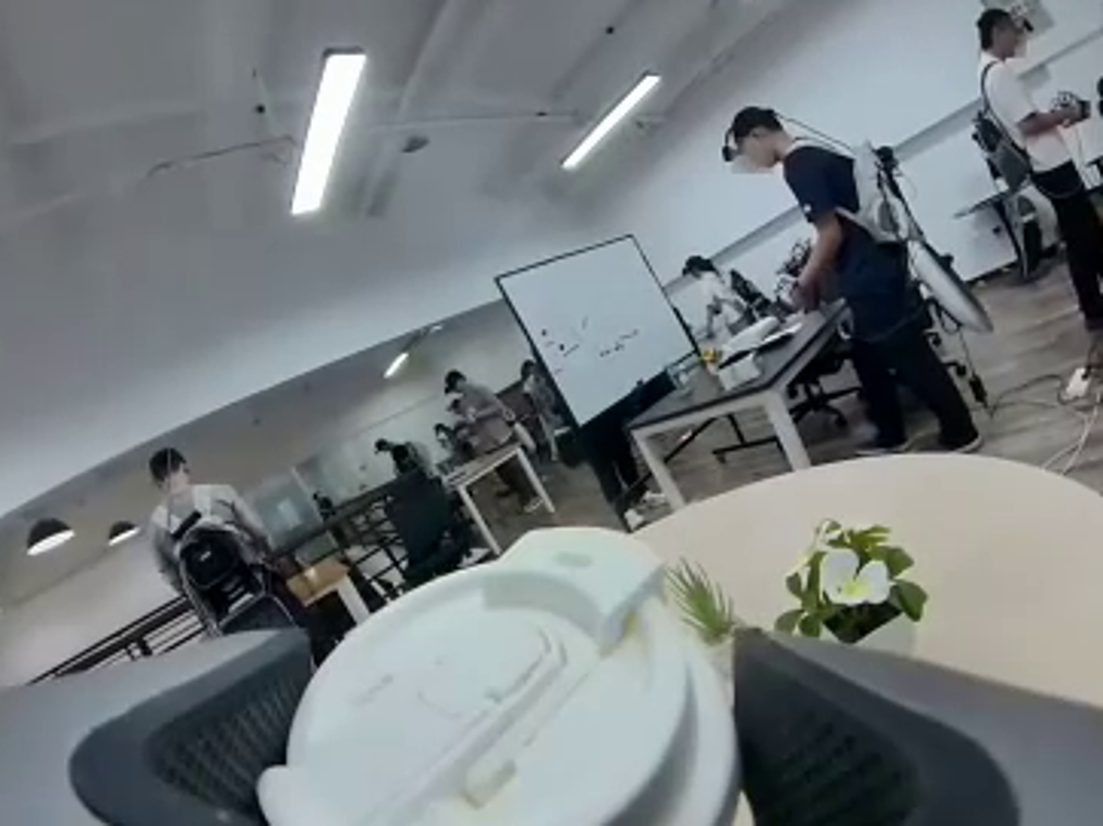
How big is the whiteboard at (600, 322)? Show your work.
True size ≈ 80.8 cm
Edge pixels: (563, 257), (636, 384)
Apparent size = √((636 - 563)² + (384 - 257)²) = 146 px
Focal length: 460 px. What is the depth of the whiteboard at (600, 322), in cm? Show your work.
Distance from the camera = focal length × true size / apparent size = 460 × 80.8 / 146 = 254.6 cm
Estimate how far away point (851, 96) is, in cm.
298.7
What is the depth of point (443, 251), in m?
4.104
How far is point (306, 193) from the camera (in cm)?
243.7
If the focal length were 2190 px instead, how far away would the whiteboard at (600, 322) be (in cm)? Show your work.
Distance from the camera = focal length × true size / apparent size = 2190 × 80.8 / 146 = 1212.0 cm
